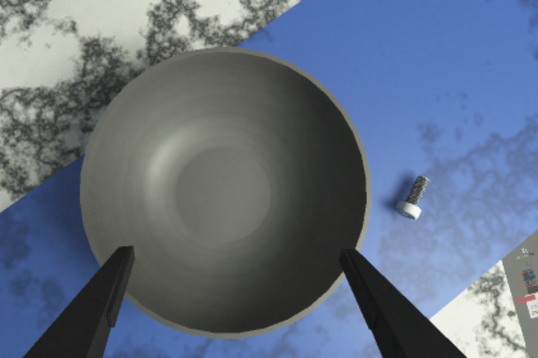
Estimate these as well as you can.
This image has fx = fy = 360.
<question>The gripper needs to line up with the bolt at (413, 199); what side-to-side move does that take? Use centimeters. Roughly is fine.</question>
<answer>right by 12</answer>
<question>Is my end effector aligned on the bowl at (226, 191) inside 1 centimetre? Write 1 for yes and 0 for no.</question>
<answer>0</answer>
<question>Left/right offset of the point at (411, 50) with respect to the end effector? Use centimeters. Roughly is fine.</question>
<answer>right by 13</answer>
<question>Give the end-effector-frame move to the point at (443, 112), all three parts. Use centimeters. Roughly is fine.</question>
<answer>right by 16, up by 2, forward by 14</answer>
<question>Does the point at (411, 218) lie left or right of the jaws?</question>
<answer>right</answer>
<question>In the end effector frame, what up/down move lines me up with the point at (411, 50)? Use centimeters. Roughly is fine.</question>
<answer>up by 5</answer>
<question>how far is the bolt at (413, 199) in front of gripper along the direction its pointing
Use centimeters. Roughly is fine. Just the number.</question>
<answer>9</answer>
